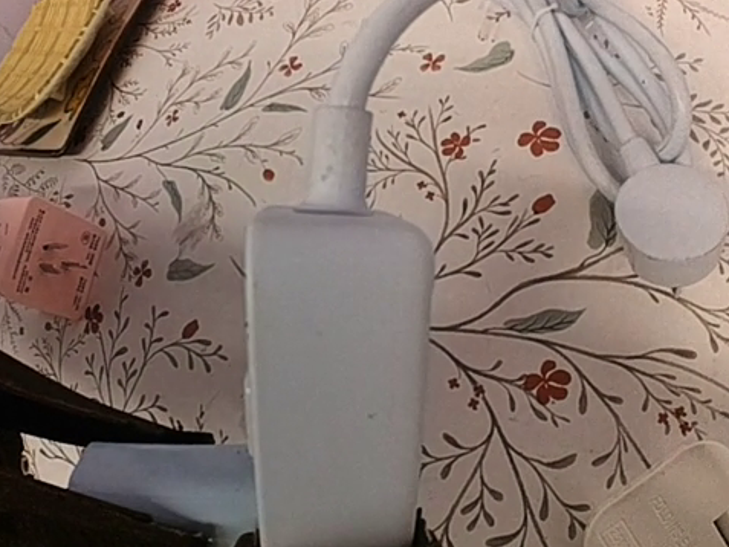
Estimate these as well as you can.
<question>Which is further off, pixel (150, 265) or pixel (390, 38)? Tell me briefly.</question>
<answer>Of pixel (150, 265) and pixel (390, 38), the one with the larger depth is pixel (150, 265).</answer>
<question>Tell me the distance from the viewpoint to pixel (216, 55). A rough figure will do. Tell me briefly.</question>
<answer>Pixel (216, 55) sits 30 cm from the camera.</answer>
<question>Taking depth into account, what's the distance between pixel (414, 529) and pixel (216, 55)? A rough figure will do. Tell me briefly.</question>
<answer>Between pixel (414, 529) and pixel (216, 55), the distance is 30 cm.</answer>
<question>What is the depth value of pixel (265, 503)? A rough figure will do. Tell me briefly.</question>
<answer>Pixel (265, 503) is at a depth of 8 cm.</answer>
<question>Looking at this photo, what's the depth of pixel (167, 520)? A rough figure will do. Tell me briefly.</question>
<answer>Pixel (167, 520) has a depth from the camera of 9 cm.</answer>
